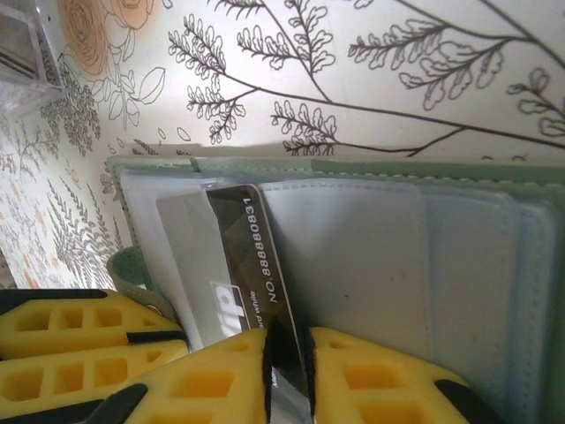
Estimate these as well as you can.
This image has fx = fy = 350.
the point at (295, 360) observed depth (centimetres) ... 9.3
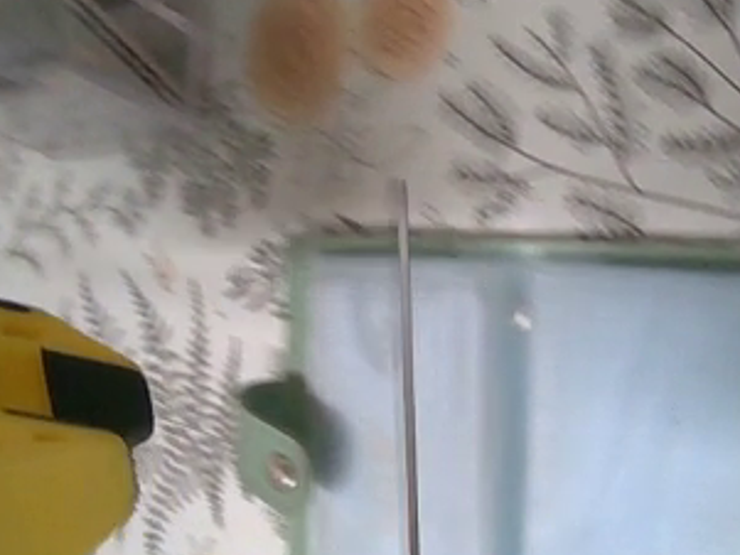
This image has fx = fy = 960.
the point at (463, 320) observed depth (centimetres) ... 21.8
